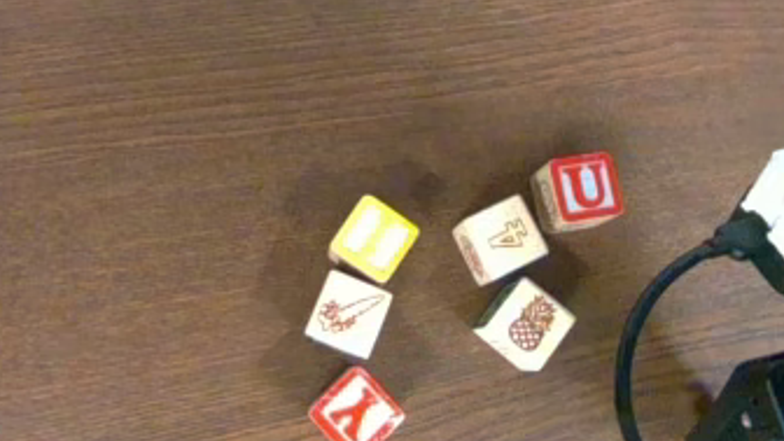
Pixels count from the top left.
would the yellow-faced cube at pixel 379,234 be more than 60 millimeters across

no

